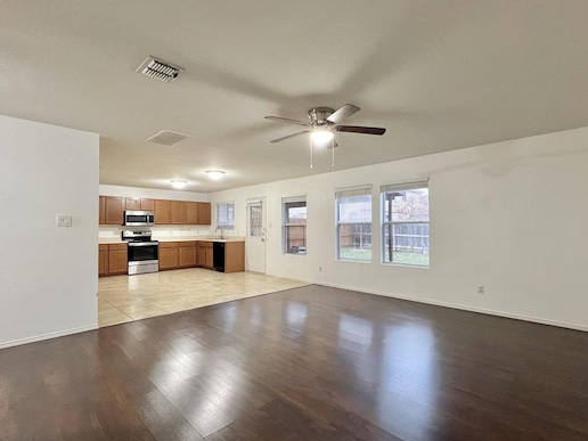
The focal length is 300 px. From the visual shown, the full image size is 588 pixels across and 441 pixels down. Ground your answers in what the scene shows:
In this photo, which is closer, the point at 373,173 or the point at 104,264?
the point at 373,173

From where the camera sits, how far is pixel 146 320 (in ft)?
13.1

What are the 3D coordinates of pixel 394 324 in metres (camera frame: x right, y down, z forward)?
(1.28, 1.32, 3.65)

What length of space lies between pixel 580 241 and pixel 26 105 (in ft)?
19.8

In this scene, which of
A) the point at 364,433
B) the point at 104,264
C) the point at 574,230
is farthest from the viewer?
the point at 104,264

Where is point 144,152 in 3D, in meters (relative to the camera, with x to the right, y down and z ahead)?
(-2.25, -1.02, 4.66)

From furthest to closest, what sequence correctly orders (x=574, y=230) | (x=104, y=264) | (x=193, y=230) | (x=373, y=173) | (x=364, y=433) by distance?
(x=193, y=230), (x=104, y=264), (x=373, y=173), (x=574, y=230), (x=364, y=433)

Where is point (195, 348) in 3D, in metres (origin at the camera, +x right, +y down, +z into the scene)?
(-0.99, 1.31, 3.05)

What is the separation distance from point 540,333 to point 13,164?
6.06m

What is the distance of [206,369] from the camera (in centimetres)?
257

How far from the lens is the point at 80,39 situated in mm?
1924

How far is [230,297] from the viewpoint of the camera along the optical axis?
521 centimetres

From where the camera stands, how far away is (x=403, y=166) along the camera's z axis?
5.00 m

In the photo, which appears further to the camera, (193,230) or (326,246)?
(193,230)

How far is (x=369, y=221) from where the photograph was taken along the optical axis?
556 cm

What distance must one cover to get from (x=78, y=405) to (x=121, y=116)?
2.61 m

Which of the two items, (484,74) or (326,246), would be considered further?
(326,246)

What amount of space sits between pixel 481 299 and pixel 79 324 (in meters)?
5.24

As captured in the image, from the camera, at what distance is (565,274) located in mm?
3385

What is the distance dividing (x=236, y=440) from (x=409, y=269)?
13.0ft

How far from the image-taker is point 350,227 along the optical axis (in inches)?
234

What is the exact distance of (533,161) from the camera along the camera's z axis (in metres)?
3.65

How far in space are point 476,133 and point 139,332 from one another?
4.74 meters
